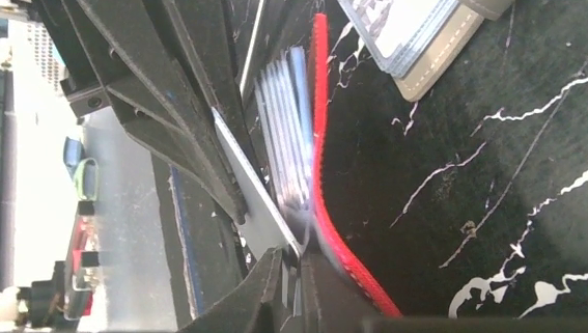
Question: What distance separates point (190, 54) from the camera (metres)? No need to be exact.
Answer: 0.16

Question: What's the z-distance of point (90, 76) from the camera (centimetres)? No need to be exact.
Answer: 19

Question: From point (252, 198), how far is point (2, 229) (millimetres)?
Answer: 2465

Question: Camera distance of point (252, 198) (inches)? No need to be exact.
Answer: 6

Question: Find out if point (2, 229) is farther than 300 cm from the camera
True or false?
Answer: false

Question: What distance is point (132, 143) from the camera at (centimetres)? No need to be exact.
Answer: 60

